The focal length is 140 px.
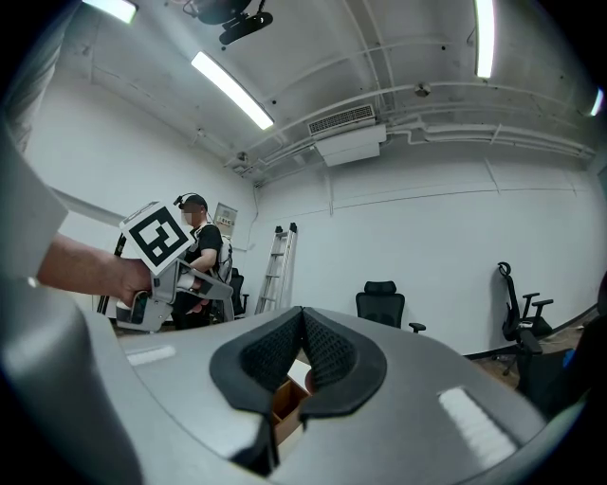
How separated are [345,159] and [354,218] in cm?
327.9

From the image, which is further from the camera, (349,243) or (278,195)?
(278,195)

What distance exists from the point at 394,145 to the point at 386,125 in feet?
6.97

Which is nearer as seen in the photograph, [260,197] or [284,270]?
[284,270]

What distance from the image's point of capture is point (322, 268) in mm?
6975

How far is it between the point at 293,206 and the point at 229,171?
5402 millimetres

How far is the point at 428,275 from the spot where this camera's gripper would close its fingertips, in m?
6.89

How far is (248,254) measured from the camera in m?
10.06

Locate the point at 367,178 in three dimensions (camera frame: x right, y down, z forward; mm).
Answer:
(3652, -3415, 6967)

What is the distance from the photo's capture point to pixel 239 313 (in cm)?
633.3

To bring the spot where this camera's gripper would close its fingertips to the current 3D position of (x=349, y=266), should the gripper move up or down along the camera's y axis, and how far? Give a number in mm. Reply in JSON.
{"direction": "down", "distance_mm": 1102}

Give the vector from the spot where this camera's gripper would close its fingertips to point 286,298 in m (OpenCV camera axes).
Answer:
(-0.696, 3.059, 7.347)

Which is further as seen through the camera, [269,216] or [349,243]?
[269,216]

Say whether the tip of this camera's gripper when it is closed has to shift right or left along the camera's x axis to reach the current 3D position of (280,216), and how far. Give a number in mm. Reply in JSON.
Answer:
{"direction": "left", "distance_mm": 1312}

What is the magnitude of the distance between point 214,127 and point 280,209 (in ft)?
21.71

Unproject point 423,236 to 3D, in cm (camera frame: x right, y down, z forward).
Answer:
(523.8, -22.5, 498.4)

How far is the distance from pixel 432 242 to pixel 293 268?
6.81m

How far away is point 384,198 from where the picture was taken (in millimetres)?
6253

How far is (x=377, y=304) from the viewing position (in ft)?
15.30

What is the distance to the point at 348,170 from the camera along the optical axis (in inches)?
303.37

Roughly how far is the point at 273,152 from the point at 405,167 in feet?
24.89

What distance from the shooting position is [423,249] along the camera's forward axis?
4868 millimetres

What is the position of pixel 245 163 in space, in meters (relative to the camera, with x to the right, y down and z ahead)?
(-3.722, -5.343, 8.732)

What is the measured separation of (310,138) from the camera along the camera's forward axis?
22.462 ft

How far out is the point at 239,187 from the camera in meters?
9.86
